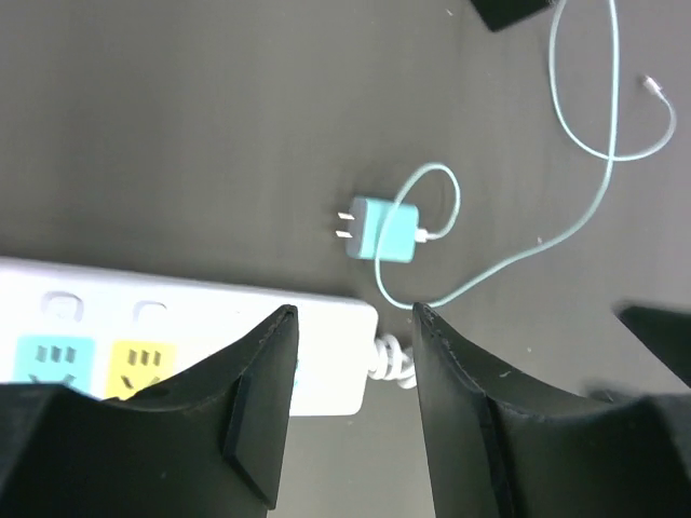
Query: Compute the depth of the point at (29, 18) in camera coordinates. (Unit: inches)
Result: 8.5 inches
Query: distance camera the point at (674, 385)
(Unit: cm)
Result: 53.6 centimetres
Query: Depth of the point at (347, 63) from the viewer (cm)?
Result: 29.2 centimetres
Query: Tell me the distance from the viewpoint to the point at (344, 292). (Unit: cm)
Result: 31.5 centimetres
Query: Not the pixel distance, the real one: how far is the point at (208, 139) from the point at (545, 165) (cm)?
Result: 29.6 centimetres
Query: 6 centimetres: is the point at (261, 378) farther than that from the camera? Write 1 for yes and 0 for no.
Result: 1
